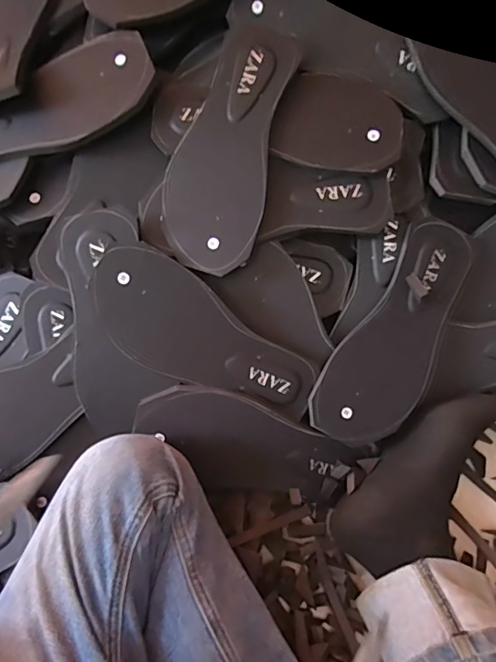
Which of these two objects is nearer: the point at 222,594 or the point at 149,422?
the point at 222,594

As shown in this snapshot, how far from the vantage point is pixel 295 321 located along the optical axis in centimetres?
50.0

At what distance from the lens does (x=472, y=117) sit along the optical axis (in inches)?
18.75

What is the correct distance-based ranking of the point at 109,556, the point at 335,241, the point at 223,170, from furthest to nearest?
the point at 335,241, the point at 223,170, the point at 109,556

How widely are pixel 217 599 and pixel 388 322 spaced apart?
0.996 feet

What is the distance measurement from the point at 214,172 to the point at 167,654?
42.1 centimetres

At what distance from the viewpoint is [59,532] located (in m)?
0.372

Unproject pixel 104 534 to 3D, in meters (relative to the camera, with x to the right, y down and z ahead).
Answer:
(-0.112, 0.159, 0.368)

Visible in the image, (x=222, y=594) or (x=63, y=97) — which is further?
(x=63, y=97)

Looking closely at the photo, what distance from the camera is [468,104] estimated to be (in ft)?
1.559

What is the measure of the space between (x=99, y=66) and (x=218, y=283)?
24.4 centimetres

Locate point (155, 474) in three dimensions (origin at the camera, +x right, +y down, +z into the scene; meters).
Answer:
(-0.078, 0.120, 0.395)

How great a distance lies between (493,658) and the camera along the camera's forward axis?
14.76 inches

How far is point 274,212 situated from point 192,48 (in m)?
0.196

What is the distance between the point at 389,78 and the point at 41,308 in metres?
0.434

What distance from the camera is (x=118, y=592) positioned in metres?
0.358

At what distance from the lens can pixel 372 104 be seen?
0.468 metres

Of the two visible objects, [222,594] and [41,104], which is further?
[41,104]

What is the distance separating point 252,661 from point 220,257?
14.06 inches

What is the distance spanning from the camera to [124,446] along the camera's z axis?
404mm

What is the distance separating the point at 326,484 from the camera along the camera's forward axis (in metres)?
0.488

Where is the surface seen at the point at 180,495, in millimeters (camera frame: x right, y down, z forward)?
(-58, 141, 402)

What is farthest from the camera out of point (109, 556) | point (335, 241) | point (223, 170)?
point (335, 241)
